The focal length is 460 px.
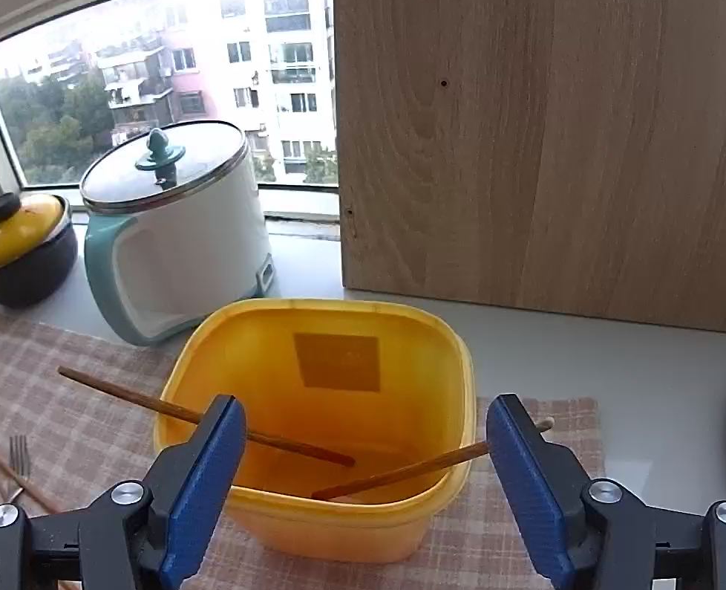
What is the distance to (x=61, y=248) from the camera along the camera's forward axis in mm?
469

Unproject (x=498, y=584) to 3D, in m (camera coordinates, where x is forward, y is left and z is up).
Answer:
(0.245, -0.087, -0.189)

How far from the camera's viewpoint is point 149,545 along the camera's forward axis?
68mm

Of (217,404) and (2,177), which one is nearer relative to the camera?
(217,404)

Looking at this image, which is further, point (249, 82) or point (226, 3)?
point (249, 82)

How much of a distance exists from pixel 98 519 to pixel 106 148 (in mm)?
671

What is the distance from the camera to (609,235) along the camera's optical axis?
14.27 inches

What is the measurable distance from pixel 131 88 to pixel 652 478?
2.360 ft

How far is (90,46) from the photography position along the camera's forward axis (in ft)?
1.55

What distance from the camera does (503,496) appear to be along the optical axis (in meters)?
0.29

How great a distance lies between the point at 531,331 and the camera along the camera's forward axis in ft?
1.34

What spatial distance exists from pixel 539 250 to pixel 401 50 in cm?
21.1

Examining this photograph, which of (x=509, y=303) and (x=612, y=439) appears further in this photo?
(x=509, y=303)

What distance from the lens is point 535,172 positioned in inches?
13.79

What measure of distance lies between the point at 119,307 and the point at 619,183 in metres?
0.43

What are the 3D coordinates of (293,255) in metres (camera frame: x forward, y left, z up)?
(0.509, 0.078, 0.045)

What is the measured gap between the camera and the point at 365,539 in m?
0.20

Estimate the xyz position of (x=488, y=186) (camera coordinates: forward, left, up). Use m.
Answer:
(0.368, -0.106, 0.091)

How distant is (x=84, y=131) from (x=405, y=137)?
1.696ft

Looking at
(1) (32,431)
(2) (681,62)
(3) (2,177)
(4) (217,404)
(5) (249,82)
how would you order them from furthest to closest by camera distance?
(3) (2,177) > (5) (249,82) > (1) (32,431) > (2) (681,62) > (4) (217,404)

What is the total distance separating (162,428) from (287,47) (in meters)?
0.42

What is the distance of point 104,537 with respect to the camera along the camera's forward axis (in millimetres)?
63

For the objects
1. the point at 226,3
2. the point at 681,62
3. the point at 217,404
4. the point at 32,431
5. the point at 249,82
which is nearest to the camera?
the point at 217,404
